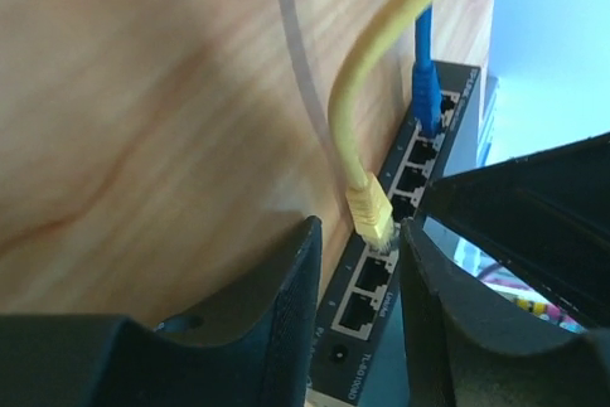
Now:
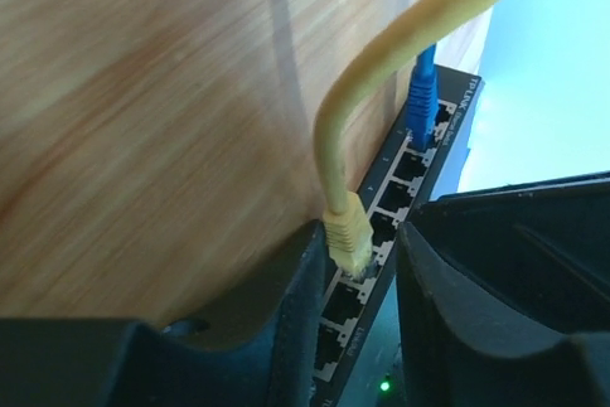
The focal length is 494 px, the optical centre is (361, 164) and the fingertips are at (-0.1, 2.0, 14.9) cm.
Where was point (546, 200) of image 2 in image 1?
[540, 163]
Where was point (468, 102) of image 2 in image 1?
[470, 90]
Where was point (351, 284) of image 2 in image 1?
[378, 257]
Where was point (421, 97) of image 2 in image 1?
[423, 88]
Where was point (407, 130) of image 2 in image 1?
[416, 120]
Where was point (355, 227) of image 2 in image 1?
[376, 203]
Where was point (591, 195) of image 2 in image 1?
[579, 153]
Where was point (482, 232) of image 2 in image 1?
[489, 199]
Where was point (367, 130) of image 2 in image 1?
[379, 122]
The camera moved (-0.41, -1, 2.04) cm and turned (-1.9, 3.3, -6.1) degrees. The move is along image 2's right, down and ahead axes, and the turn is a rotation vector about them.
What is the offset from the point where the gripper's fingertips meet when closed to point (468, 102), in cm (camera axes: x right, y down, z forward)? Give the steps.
Match in image 1: (470, 90)
Lens distortion: small
Without the rotation = (470, 90) rotated by (1.9, -3.3, 6.1) degrees = (449, 85)
Parallax in x = 449 - 468 = -19 px
Pixels from centre = 449 - 361 = 88 px
Depth = (focal length * move right - pixels from centre * move ahead) / parallax = (494 * (-0.41) - 88 * 2.04) / (-19) = (-202.54 - 179.52) / (-19) = -382.06 / (-19) = 20.1 cm
Right of the camera = (x - centre x) * depth / focal length = (468 - 361) * 20.1 / 494 = 4.4 cm
Down from the camera = (y - centre y) * depth / focal length = (102 - 164) * 20.1 / 494 = -2.5 cm
From the fingertips = (right, down, depth) - fingertips = (4.4, -2.5, 20.1) - (-0.1, 2.0, 14.9) = (4.5, -4.5, 5.2) cm
Between the fingers? no
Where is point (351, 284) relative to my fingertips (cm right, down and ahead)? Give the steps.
Match in image 1: (378, 257)
Lens distortion: small
Without the rotation = (378, 257) rotated by (1.9, -3.3, 6.1) degrees = (341, 240)
Parallax in y = 240 - 284 = -44 px
Pixels from centre = 240 - 164 = 76 px
Depth = (focal length * move down - pixels from centre * move ahead) / parallax = (494 * (-1) - 76 * 2.04) / (-44) = (-494 - 155.04) / (-44) = -649.04 / (-44) = 14.8 cm
Right of the camera = (x - centre x) * depth / focal length = (351 - 361) * 14.8 / 494 = -0.3 cm
Down from the camera = (y - centre y) * depth / focal length = (284 - 164) * 14.8 / 494 = 3.6 cm
From the fingertips = (right, down, depth) - fingertips = (-0.3, 3.6, 14.8) - (-0.1, 2.0, 14.9) = (-0.2, 1.6, -0.1) cm
Between the fingers? yes
